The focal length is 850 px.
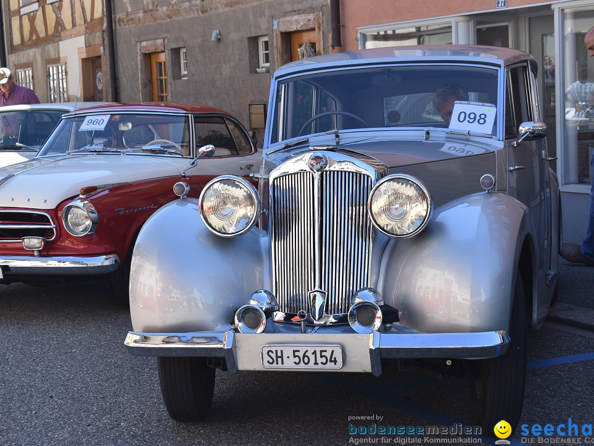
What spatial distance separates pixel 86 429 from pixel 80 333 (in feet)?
6.44

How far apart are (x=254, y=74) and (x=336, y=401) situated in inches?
441

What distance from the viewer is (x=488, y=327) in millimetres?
3377

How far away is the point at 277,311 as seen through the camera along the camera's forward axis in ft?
12.1

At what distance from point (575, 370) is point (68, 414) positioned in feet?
8.99

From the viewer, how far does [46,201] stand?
20.0ft

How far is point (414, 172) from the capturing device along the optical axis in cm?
422

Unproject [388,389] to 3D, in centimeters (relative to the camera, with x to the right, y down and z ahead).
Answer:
(49, 88, 449)

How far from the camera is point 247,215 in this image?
3.77 meters

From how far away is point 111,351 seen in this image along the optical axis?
17.7 feet

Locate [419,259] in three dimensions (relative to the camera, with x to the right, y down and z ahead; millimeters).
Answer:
(514, 154, 3551)

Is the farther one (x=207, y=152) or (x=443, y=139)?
(x=207, y=152)

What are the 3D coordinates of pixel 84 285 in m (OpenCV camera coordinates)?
(-1.57, 0.46, 6.29)

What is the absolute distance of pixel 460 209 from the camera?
369cm

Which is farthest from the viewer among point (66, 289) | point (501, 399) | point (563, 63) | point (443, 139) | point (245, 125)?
point (245, 125)

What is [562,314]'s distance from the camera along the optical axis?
588 centimetres

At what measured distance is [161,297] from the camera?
3.69 meters

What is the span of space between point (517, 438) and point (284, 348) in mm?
1155

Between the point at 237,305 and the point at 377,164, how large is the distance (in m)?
0.88

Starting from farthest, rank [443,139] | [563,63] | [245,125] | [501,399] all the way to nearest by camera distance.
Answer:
[245,125] → [563,63] → [443,139] → [501,399]

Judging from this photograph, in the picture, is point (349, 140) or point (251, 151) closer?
point (349, 140)

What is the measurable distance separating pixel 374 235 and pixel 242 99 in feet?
38.9

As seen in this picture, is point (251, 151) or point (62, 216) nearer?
point (62, 216)
